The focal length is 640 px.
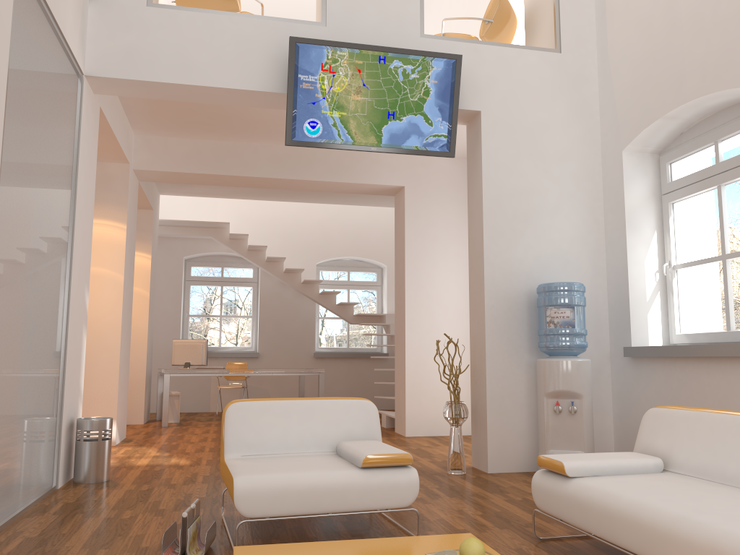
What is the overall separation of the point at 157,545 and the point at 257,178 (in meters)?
5.09

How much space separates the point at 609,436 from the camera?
5331 mm

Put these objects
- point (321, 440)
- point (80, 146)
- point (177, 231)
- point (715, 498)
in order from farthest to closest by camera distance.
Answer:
point (177, 231)
point (80, 146)
point (321, 440)
point (715, 498)

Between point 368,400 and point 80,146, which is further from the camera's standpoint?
point 80,146

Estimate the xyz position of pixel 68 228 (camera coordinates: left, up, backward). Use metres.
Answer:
(2.14, 0.35, -4.54)

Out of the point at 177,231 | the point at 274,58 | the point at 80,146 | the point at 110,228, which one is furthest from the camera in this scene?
the point at 177,231

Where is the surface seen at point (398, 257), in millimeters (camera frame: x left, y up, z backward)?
(-357, 249, -8019)

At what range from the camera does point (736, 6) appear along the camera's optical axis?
13.7 feet

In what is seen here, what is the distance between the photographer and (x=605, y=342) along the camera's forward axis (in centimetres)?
543

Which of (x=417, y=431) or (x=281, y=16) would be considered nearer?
(x=281, y=16)

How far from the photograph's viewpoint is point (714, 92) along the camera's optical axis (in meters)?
4.33

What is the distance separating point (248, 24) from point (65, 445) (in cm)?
348

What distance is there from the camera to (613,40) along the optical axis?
5.52 metres

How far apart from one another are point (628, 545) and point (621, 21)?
448cm

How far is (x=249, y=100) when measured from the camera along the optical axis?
17.2 feet

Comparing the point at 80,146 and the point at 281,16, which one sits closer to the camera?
the point at 80,146

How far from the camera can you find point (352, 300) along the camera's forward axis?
13.7 m

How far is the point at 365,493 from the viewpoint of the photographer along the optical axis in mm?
3100

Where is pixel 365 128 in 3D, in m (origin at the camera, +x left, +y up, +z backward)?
(0.04, 1.19, -5.10)

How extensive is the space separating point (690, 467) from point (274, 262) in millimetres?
8364

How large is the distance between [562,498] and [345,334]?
10.7 m

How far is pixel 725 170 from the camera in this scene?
4647mm

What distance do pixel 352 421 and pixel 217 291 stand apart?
9834 mm
